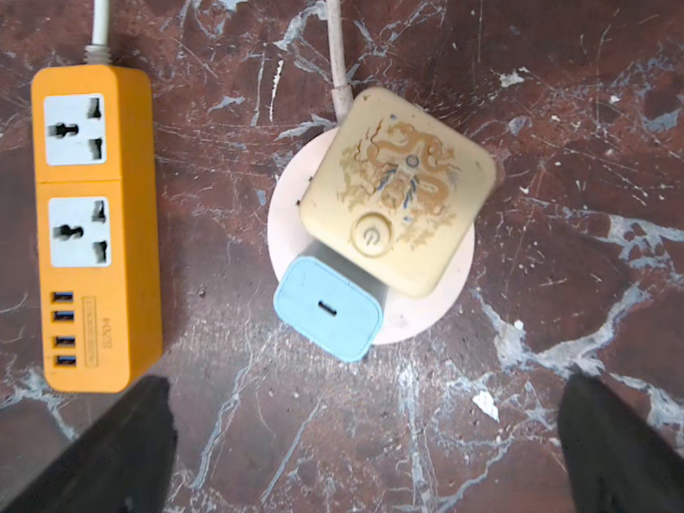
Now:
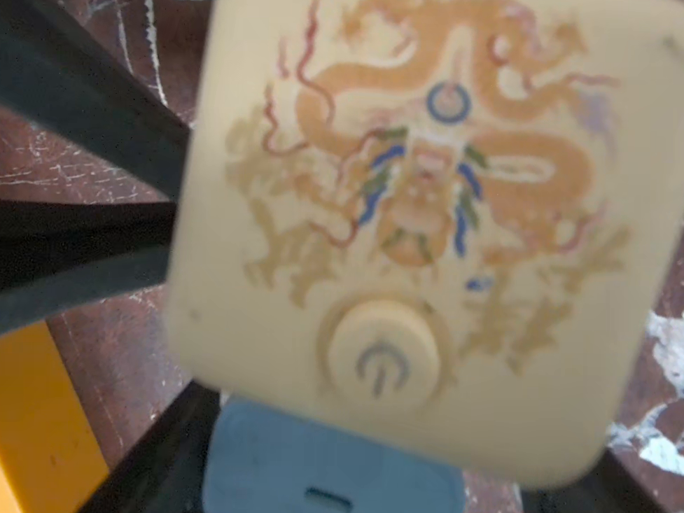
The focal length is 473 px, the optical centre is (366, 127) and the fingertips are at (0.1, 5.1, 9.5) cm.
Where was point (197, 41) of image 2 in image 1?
[300, 92]
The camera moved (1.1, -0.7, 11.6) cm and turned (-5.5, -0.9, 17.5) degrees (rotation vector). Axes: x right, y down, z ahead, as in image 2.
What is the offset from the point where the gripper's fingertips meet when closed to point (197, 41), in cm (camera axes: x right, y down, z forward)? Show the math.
In image 1: (300, 92)
Lens distortion: small
Without the rotation = (300, 92) rotated by (5.5, 0.9, -17.5) degrees = (292, 67)
Shift in x = 292 − 197 = 95 px
Pixels from centre = 292 − 366 = -74 px
Depth = (focal length × move right − pixels from centre × move ahead) / shift = (473 × 1.1 − (-74) × 11.6) / 95 = (520.3 − (-858.4)) / 95 = 1378.7 / 95 = 14.5 cm
Right of the camera ≈ -5.2 cm
Down from the camera ≈ -2.4 cm
From the fingertips = (right, down, depth) − fingertips = (-5.2, -2.4, 14.5) − (0.1, 5.1, 9.5) = (-5.3, -7.5, 5.0) cm
Would the fingertips close on that exact spot? no
